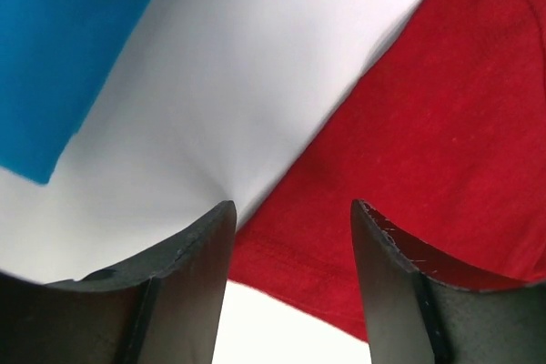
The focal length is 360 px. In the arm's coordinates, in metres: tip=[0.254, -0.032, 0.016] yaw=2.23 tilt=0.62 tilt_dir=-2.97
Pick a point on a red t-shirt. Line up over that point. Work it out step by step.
Red t-shirt: at (455, 127)
Spot straight below the gripper: (283, 200)
Error right in the image ≈ 0.087 m
Error up in the image ≈ 0.026 m
Image right, in the arm's axes = (cos(yaw), sin(yaw)) = (cos(2.23), sin(2.23)) = (-0.612, 0.790)
Image up, in the arm's axes = (-sin(yaw), cos(yaw)) = (-0.790, -0.612)
Move = error right × image right + error up × image up = 0.087 × (-0.612, 0.790) + 0.026 × (-0.790, -0.612) = (-0.074, 0.053) m
Target = tip + move = (0.254, -0.032) + (-0.074, 0.053) = (0.180, 0.021) m
Length of the move = √((-0.074)² + 0.053²) = 0.091 m
Lined up before moving (within 0.02 m)? 0.091 ≥ 0.02, so no
